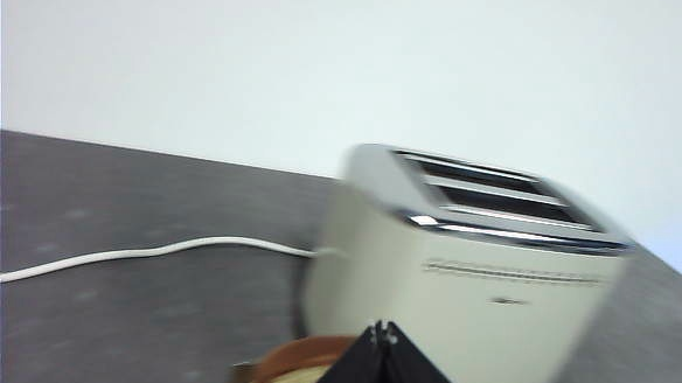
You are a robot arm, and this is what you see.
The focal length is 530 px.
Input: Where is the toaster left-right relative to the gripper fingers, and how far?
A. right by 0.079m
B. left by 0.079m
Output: A
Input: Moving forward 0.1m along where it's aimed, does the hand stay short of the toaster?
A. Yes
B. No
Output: A
